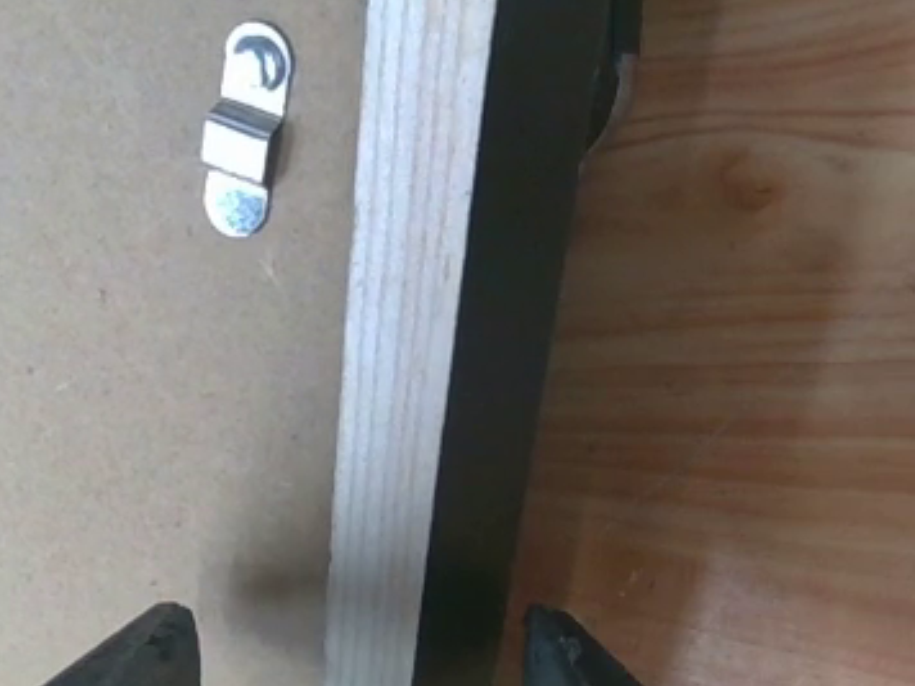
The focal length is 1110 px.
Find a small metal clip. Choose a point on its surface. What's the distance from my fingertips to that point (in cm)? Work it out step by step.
Where the fingertips would meet: pixel (345, 633), depth ≈ 14.9 cm
Small metal clip: pixel (245, 114), depth ≈ 12.7 cm
Forward = object depth − fingertip depth = 12.7 − 14.9 = -2.2 cm
Right of the fingertips ≈ -1.1 cm
Down from the fingertips ≈ -6.2 cm
Total distance = √(forward² + right² + down²) = √((-2.2)² + (-1.1)² + (-6.2)²) = 6.7 cm
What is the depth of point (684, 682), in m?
0.172
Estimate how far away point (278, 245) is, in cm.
13.1
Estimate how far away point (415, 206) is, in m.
0.117
